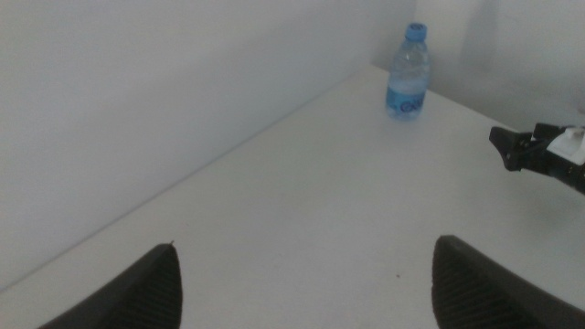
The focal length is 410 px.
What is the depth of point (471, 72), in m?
0.859
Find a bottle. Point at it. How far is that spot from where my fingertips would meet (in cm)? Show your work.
Where the fingertips would meet: at (306, 272), depth ~ 11.9 cm
Bottle: at (411, 67), depth ~ 66.4 cm
Forward = object depth - fingertip depth = 66.4 - 11.9 = 54.5 cm
Right of the fingertips ~ 18.7 cm
Down from the fingertips ~ -18.7 cm
Distance = sqrt(forward**2 + right**2 + down**2) = sqrt(54.5**2 + 18.7**2 + (-18.7)**2) = 60.6 cm
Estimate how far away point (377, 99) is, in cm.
82.2
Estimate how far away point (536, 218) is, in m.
0.576
